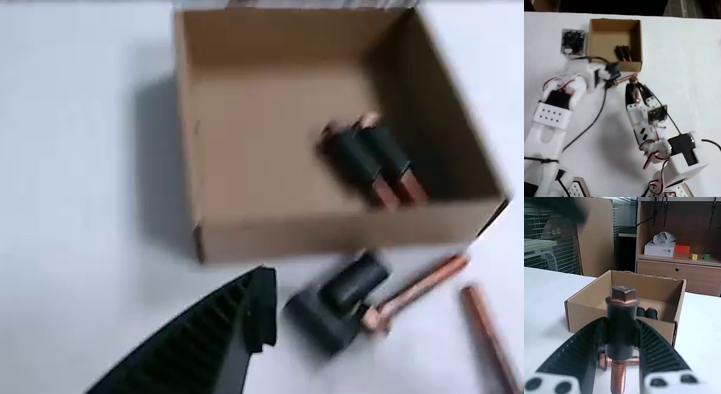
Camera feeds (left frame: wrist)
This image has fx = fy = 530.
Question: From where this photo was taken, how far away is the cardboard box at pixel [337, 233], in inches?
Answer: About 10.5 inches

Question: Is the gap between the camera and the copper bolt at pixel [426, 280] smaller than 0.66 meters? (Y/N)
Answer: Y

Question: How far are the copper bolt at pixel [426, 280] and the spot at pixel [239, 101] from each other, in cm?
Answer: About 16.9 centimeters

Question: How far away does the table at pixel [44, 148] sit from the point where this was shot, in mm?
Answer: About 329 millimeters

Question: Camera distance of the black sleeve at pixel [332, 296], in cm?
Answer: About 26.1 centimeters

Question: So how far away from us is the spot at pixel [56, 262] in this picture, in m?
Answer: About 0.281 meters

